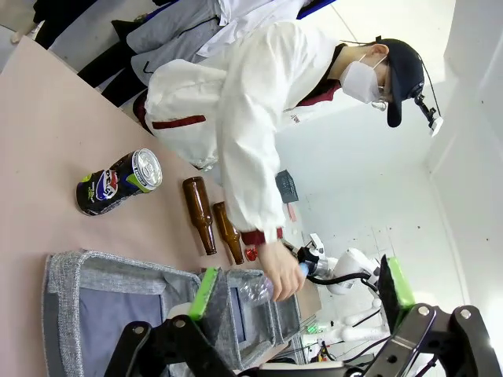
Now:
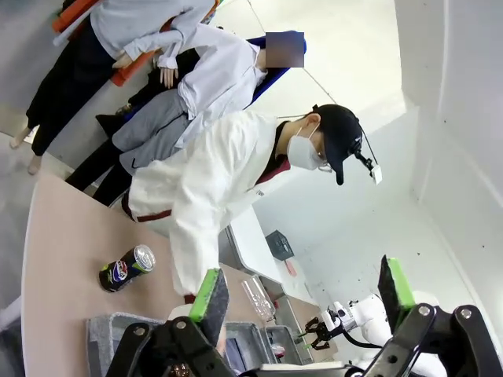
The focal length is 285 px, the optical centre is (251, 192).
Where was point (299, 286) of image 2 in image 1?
[296, 232]
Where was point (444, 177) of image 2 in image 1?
[465, 157]
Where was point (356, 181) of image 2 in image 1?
[377, 136]
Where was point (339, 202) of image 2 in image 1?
[352, 156]
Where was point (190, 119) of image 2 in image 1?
[221, 25]
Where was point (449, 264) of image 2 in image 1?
[446, 246]
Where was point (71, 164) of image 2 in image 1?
[75, 67]
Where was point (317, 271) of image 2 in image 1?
[314, 221]
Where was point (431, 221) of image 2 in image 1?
[438, 198]
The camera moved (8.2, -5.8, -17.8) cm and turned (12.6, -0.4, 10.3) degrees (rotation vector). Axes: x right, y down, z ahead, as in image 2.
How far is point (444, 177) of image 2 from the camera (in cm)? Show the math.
Same point in image 1: (465, 157)
Lens distortion: too large to triangulate
Depth ≈ 233.0 cm
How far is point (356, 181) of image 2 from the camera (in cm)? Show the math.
Same point in image 1: (377, 136)
Lens distortion: too large to triangulate
Depth ≈ 279.1 cm
